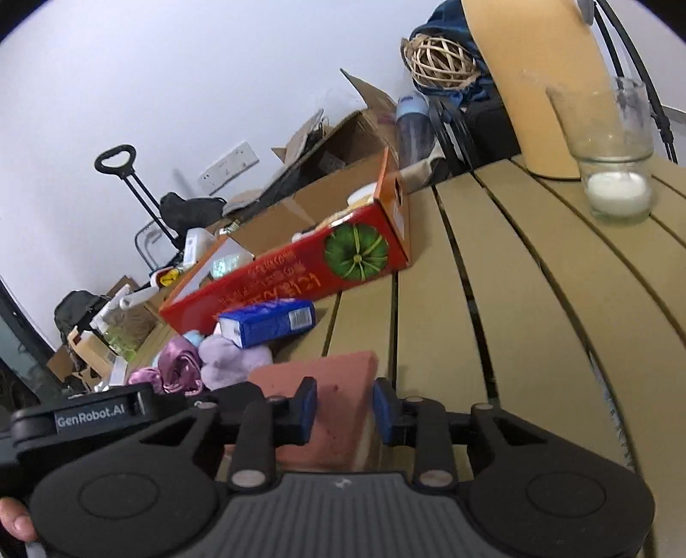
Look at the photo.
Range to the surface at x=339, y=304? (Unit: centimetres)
About 29.4 centimetres

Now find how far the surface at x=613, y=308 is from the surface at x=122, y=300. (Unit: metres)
About 0.722 metres

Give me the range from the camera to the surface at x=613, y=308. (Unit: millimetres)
About 135 millimetres

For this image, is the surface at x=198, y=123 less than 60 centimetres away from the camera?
No

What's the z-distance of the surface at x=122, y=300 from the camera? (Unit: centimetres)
About 53.1 centimetres

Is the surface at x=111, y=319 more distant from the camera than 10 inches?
Yes

